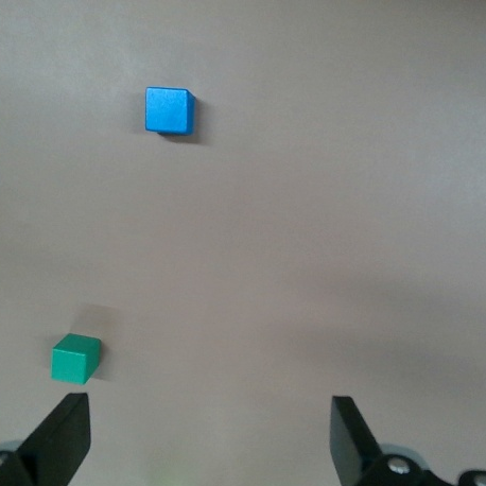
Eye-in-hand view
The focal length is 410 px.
**Question:** I need the width of the blue block at (169,116).
**Answer:** 6 cm

